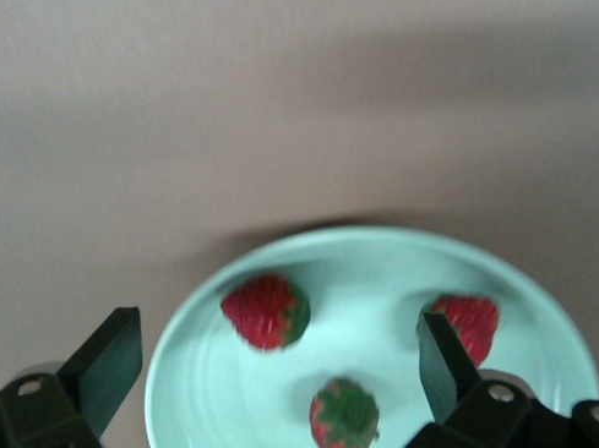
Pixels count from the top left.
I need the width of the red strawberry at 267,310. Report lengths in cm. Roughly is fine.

Maybe 3 centimeters.

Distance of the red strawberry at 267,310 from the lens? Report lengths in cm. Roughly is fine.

That's 20 centimeters.

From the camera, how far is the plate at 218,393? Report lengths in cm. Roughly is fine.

The depth is 23 centimeters.

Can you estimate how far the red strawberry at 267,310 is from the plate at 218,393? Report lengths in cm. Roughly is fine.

Straight line: 7 centimeters.

